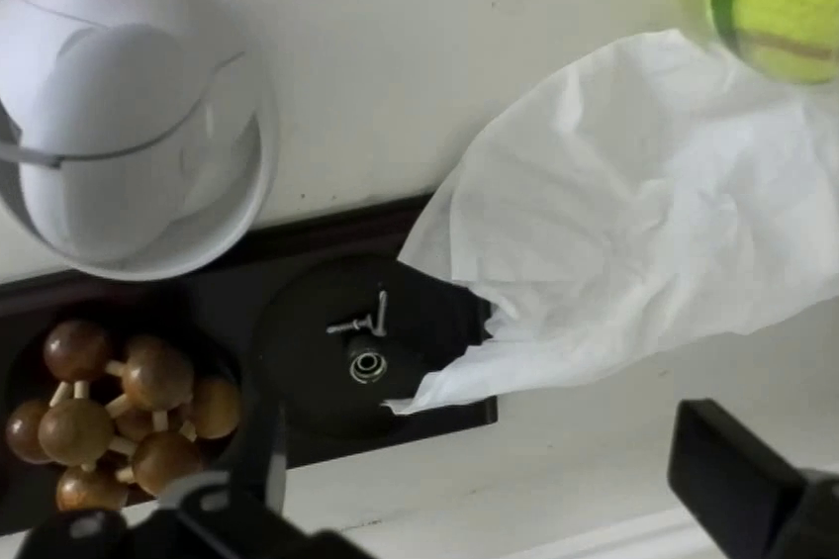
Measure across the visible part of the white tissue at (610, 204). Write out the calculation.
Physical size ≈ 10.9 cm
Edges: (568, 66), (656, 351)
Apparent size = √((656 − 568)² + (351 − 66)²) = 298 px
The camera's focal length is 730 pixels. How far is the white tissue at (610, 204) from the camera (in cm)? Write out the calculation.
Depth = focal length × physical size / apparent size = 730 × 10.9 / 298 = 26.7 cm
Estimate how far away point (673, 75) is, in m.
0.255
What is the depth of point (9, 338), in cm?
26.4
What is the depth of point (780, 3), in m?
0.199
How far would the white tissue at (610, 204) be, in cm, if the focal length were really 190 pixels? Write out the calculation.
Depth = focal length × physical size / apparent size = 190 × 10.9 / 298 = 6.9 cm
